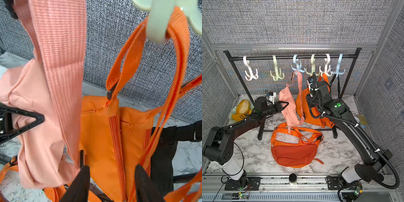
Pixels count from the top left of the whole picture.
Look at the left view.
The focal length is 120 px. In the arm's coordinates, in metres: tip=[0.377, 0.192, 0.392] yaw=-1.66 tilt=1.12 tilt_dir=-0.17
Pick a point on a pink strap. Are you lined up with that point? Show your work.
Pink strap: at (60, 65)
Where the gripper would land if lowered vertically: (94, 195)
Error right in the image ≈ -0.051 m
Error up in the image ≈ 0.067 m
Image right, in the arm's axes = (cos(yaw), sin(yaw)) = (cos(-1.66), sin(-1.66)) = (-0.089, -0.996)
Image up, in the arm's axes = (-sin(yaw), cos(yaw)) = (0.996, -0.089)
Move = error right × image right + error up × image up = -0.051 × (-0.089, -0.996) + 0.067 × (0.996, -0.089) = (0.071, 0.045) m
New position = tip + move = (0.377, 0.192) + (0.071, 0.045) = (0.448, 0.237) m
Distance to move = √(0.071² + 0.045²) = 0.084 m
Lined up (within 0.02 m)? 0.084 ≥ 0.02, so no
